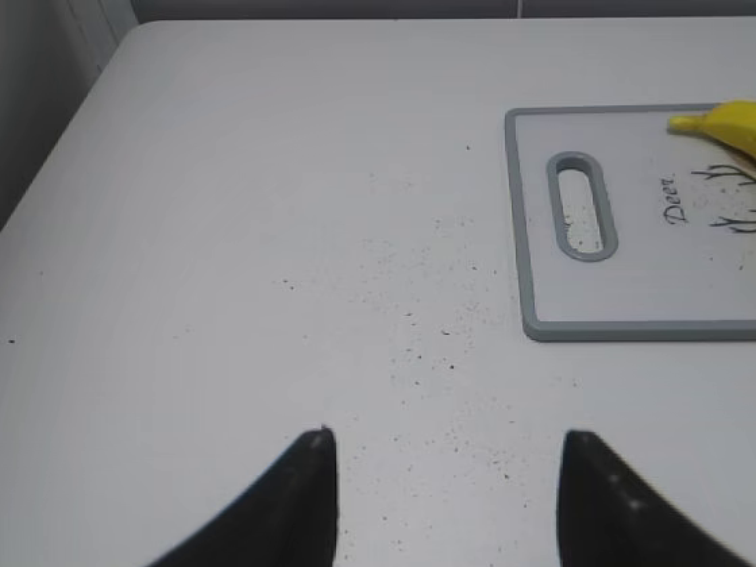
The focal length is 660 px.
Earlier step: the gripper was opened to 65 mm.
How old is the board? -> Can't tell from the photo
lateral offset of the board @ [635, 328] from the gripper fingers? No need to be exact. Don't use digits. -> right twelve centimetres
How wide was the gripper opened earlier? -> 65 mm
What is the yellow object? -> A banana
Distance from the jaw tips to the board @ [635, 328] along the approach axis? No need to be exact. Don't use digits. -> twenty-seven centimetres
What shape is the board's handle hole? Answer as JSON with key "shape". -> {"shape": "elongated oval"}
